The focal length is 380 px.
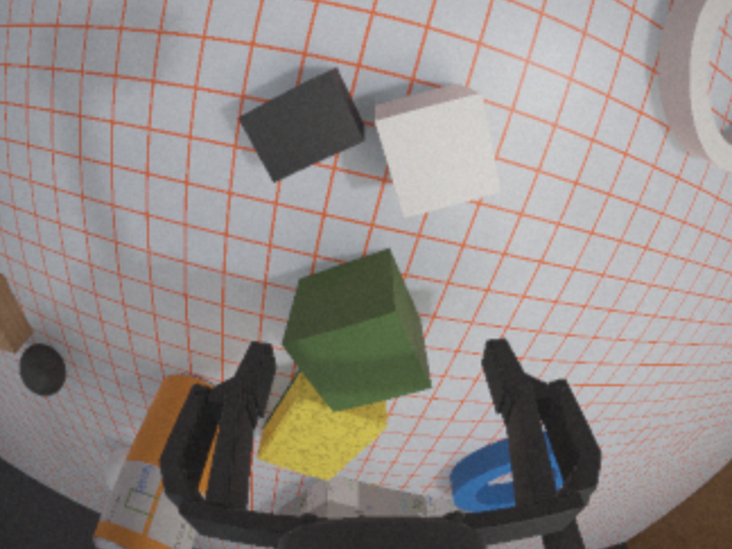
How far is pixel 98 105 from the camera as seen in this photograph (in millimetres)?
144

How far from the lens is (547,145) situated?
154 millimetres

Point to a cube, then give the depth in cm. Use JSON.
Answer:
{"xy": [358, 333], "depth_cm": 14.9}

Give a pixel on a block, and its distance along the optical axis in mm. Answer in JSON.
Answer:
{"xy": [303, 125], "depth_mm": 126}

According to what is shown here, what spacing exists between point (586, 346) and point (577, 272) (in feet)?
0.219

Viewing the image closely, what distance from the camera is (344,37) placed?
13.1cm

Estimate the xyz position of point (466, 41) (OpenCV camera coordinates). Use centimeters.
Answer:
(4.1, -9.3, 13.1)

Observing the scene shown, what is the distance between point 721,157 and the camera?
128 millimetres

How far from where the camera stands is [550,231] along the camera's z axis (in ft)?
0.585

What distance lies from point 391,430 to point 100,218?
0.774 feet

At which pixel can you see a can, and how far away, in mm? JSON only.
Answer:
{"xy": [141, 495], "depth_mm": 158}

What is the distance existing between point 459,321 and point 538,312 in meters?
0.048

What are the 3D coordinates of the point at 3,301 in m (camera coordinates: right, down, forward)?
(-0.278, 0.035, 0.204)

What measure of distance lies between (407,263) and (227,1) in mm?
147

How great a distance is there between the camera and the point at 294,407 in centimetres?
20.5

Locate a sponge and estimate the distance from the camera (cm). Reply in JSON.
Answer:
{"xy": [317, 432], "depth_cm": 21.7}

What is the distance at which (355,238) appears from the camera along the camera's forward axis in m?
0.181

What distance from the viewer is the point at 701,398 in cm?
28.8

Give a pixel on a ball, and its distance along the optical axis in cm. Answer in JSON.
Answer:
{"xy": [41, 369], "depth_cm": 21.4}
